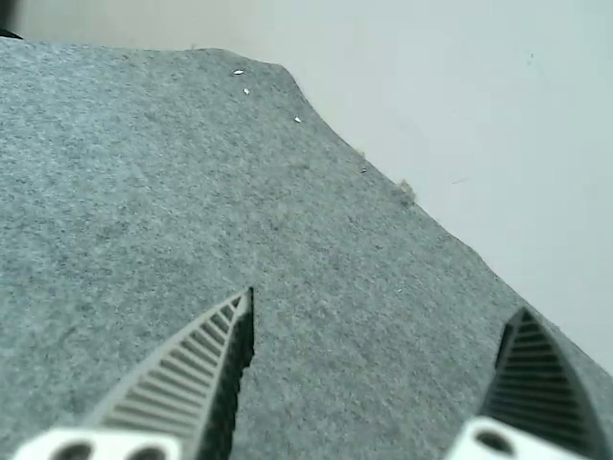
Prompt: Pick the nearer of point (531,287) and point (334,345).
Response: Point (334,345)

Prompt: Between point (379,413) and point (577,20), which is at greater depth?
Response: Point (577,20)

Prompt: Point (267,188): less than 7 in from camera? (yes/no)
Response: No

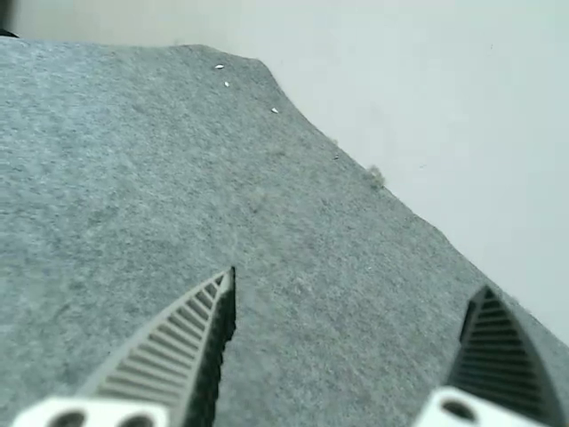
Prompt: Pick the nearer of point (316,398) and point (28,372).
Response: Point (28,372)

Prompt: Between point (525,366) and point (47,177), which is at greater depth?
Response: Point (47,177)

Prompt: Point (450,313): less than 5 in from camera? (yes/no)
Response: No

